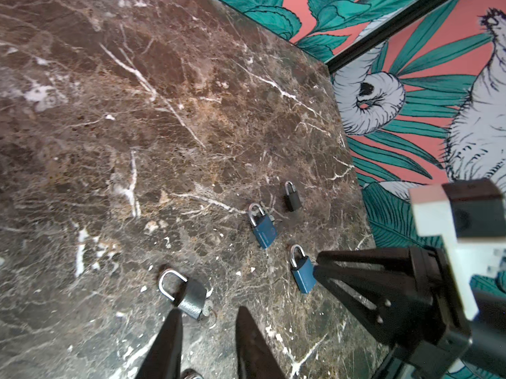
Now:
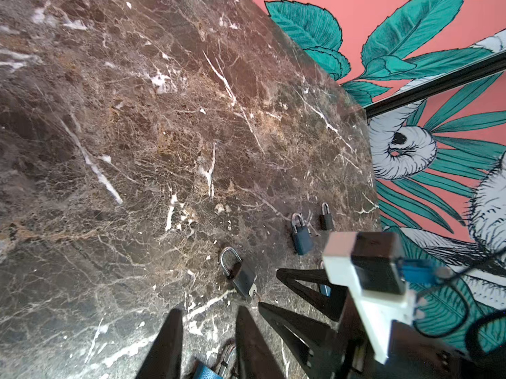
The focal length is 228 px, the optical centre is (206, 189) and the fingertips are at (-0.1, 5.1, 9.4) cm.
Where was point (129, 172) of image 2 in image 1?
[8, 221]
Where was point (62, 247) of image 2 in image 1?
out of view
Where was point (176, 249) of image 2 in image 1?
[96, 294]
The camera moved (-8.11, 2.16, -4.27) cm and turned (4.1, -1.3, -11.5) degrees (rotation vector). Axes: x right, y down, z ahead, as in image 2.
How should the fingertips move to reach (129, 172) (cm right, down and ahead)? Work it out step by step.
Match in image 1: (8, 221)
Lens distortion: small
Without the rotation = (8, 221) rotated by (-4.1, 1.3, 11.5) degrees = (12, 198)
Parallax in x = 12 - 129 = -117 px
Pixels from centre = 12 - 206 = -194 px
Depth = (focal length * move right - pixels from centre * move ahead) / parallax = (228 * (-8.11) - (-194) * (-4.27)) / (-117) = (-1849.08 - 828.38) / (-117) = -2677.46 / (-117) = 22.9 cm
Right of the camera = (x - centre x) * depth / focal length = (129 - 206) * 22.9 / 228 = -7.7 cm
Down from the camera = (y - centre y) * depth / focal length = (172 - 189) * 22.9 / 228 = -1.7 cm
Offset = (right, down, depth) - fingertips = (-7.7, -1.7, 22.9) - (-0.1, 5.1, 9.4) = (-7.6, -6.8, 13.5) cm
Between the fingers? no
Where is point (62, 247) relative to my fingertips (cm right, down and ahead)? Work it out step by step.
Match in image 1: out of view, so can't triangulate
Depth by eye ~ 18.4 cm
Right of the camera ~ -11.6 cm
Down from the camera ~ 4.5 cm
Offset = (right, down, depth) - fingertips = (-11.6, 4.5, 18.4) - (-0.1, 5.1, 9.4) = (-11.5, -0.6, 9.0) cm
Between the fingers? no
